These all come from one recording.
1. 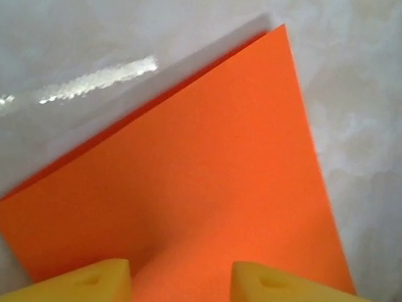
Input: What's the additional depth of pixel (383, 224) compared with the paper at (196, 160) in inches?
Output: 2.8
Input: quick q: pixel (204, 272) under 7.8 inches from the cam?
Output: Yes
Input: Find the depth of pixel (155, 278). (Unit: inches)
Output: 4.3
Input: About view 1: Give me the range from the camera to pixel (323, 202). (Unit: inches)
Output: 5.9
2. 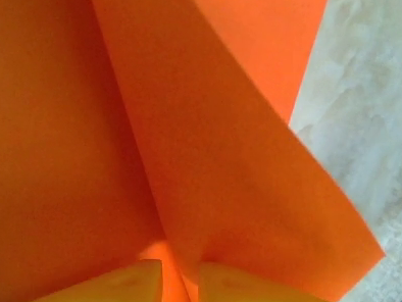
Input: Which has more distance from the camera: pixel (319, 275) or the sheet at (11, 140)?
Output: pixel (319, 275)
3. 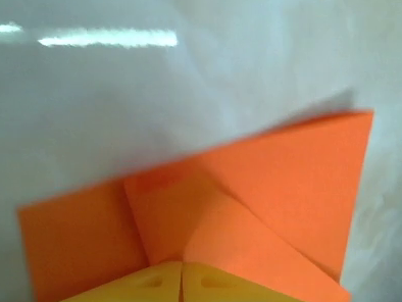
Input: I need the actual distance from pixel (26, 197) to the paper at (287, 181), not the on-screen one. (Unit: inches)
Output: 2.5
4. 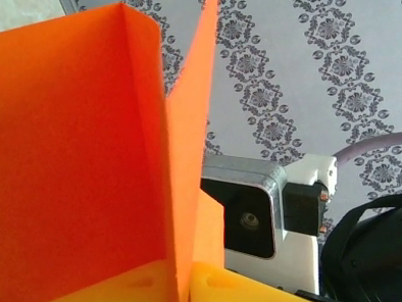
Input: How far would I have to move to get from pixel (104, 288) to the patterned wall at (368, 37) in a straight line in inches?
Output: 23.7
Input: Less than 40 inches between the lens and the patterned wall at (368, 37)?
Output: Yes
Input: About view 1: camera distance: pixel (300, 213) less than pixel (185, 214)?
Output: No
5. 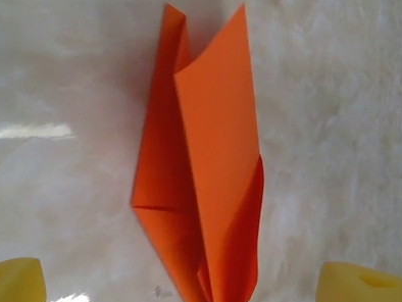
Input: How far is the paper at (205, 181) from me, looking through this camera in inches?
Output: 6.7
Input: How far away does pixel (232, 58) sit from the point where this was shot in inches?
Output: 7.2
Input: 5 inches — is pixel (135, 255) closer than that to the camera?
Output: No
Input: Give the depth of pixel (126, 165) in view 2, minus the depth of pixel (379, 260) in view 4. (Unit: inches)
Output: -5.5
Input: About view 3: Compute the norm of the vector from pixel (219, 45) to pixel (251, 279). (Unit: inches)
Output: 2.4
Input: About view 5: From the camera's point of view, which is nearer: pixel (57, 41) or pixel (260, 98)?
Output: pixel (57, 41)
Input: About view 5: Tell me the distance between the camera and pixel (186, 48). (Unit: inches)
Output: 7.9
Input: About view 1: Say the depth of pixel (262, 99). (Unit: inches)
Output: 5.0
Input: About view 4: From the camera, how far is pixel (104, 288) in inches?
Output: 3.0
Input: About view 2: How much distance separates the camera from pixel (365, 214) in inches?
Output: 9.0
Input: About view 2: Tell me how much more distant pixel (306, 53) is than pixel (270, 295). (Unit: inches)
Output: 1.7
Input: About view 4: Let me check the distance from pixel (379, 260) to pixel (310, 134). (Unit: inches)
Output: 17.4
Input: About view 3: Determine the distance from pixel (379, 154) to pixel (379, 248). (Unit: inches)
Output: 1.8
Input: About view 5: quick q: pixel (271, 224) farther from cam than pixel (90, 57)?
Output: Yes
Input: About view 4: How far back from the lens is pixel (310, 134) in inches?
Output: 25.4
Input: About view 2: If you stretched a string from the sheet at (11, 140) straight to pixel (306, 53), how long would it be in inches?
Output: 3.4
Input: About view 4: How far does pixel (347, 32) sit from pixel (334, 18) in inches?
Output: 1.1
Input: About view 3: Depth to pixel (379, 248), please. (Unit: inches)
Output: 6.4
